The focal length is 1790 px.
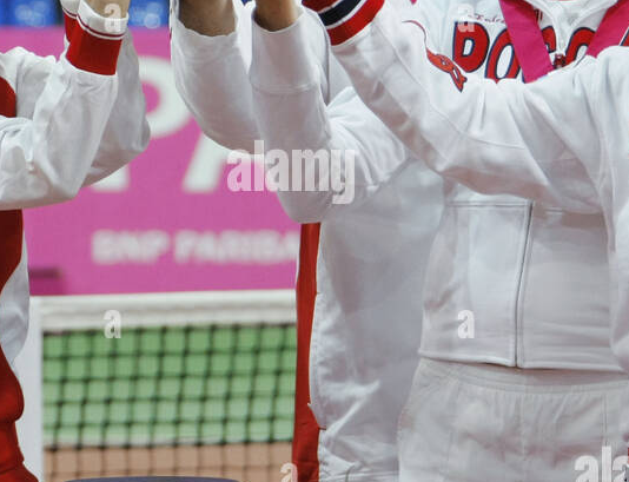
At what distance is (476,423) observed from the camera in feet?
11.2

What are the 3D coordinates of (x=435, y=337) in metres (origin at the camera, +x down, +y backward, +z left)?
(0.19, -3.51, -0.24)

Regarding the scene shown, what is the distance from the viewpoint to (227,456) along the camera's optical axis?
7.54 meters

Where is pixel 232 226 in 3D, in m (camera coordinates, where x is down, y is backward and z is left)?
(-0.06, -7.82, 0.36)

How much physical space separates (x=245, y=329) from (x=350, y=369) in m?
4.89

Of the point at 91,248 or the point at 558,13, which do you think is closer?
the point at 558,13

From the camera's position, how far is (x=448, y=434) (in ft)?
11.3

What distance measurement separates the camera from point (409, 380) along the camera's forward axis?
12.5ft

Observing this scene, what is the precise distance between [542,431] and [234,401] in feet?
15.0

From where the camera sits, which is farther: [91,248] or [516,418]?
[91,248]

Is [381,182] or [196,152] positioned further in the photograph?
[196,152]

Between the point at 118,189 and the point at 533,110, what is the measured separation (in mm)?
4636

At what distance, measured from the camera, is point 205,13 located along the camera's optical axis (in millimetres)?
3344

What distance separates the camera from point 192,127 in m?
7.77

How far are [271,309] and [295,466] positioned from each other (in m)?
1.96

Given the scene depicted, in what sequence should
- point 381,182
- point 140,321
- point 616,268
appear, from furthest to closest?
point 140,321, point 381,182, point 616,268

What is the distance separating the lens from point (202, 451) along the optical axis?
748 cm

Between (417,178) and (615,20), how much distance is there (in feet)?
1.92

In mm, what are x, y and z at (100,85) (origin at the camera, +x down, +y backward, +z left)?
(-286, -3282, 394)

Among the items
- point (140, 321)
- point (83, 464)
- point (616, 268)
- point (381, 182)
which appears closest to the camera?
point (616, 268)

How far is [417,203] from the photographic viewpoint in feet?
12.6

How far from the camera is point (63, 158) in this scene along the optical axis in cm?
332

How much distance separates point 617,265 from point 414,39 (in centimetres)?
55
